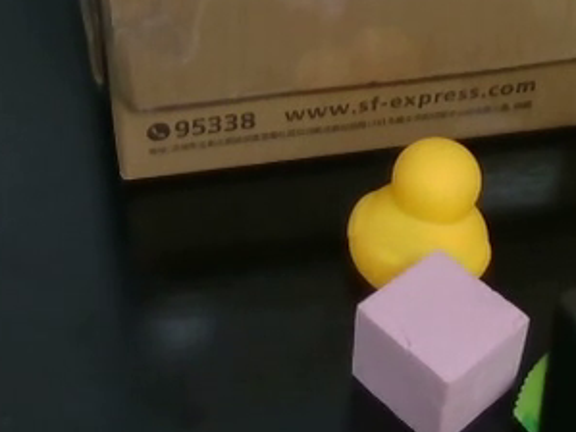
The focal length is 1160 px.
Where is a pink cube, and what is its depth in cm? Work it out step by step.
Position in the image: (438, 338)
Edges: (380, 291), (496, 398)
Span in the image = √((496 - 380)² + (398 - 291)²) = 158 px
Physical span ≈ 4.8 cm
Distance from the camera = focal length × physical span / span in the image = 1160 × 4.8 / 158 = 35.2 cm
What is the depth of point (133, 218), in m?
0.431
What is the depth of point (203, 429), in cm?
36.3
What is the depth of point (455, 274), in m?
0.368
